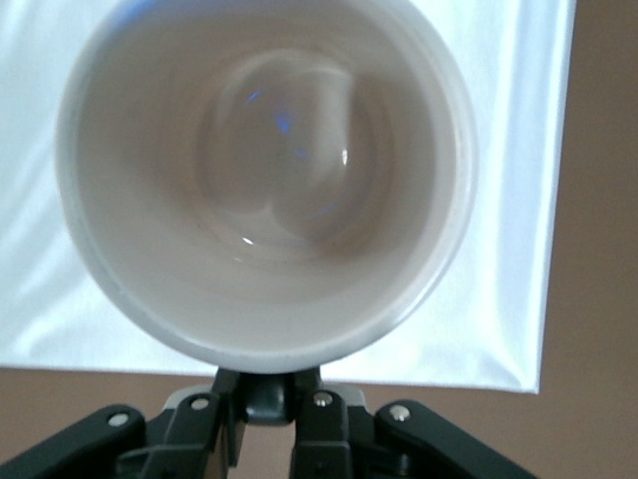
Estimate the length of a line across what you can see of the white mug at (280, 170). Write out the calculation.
Actual size ≈ 10.6 cm
Endpoints: (118, 8), (416, 306)
Apparent size = √((416 − 118)² + (306 − 8)²) = 421 px
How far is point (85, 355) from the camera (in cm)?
31.6
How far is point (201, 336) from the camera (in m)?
0.113
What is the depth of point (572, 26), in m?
0.344
